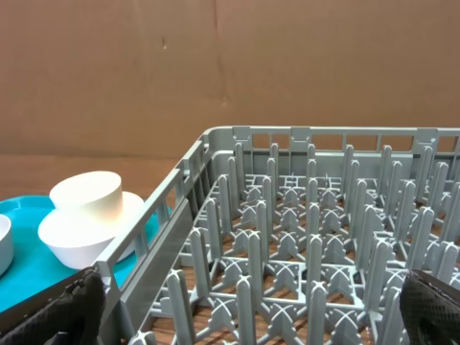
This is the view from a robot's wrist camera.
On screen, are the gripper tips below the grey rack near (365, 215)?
yes

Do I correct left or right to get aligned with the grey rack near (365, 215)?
right

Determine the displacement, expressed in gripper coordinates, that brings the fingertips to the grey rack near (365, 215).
4.6in right / 4.0in down / 7.9in forward

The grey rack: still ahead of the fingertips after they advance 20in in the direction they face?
no

